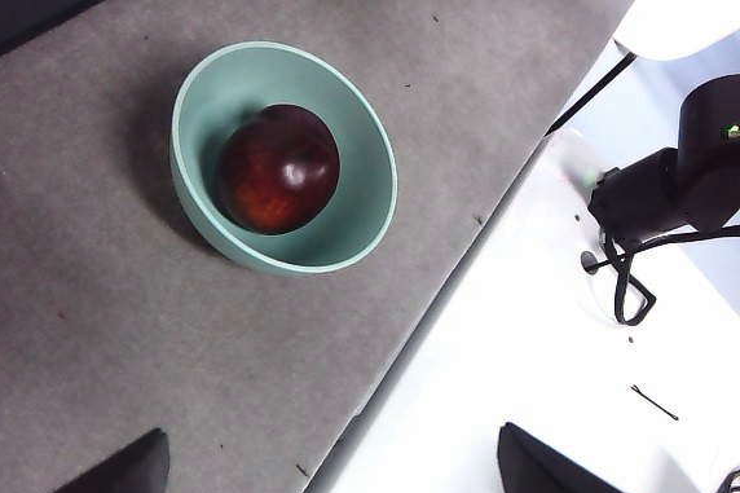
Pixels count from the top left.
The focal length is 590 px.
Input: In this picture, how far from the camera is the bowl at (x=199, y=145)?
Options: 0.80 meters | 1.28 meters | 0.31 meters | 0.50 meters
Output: 0.31 meters
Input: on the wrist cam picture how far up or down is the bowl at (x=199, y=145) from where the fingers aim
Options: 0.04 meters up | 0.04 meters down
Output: 0.04 meters up
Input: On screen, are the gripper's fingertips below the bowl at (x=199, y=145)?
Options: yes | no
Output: yes
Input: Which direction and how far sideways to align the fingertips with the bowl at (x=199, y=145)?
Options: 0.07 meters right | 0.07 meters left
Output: 0.07 meters left
